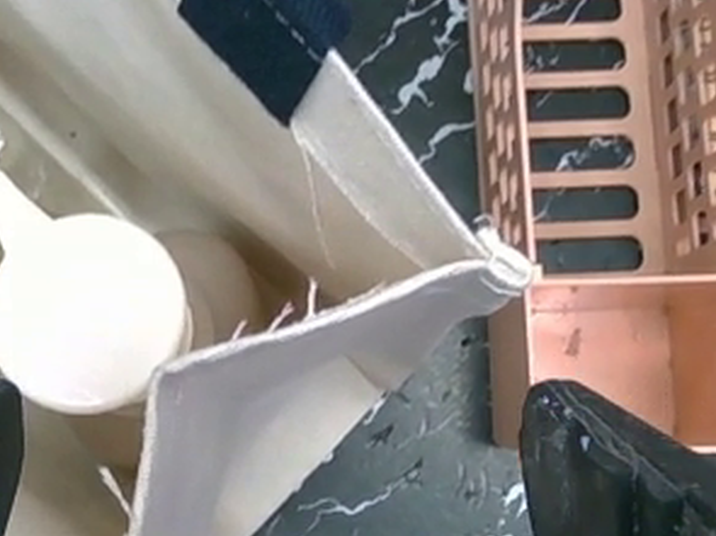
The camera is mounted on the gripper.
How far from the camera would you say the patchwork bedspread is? This image doesn't seem to have a patchwork bedspread in it.
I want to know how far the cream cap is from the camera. 22.4 cm
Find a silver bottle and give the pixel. I can't tell, because I don't see any silver bottle.
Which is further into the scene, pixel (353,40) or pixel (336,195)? pixel (353,40)
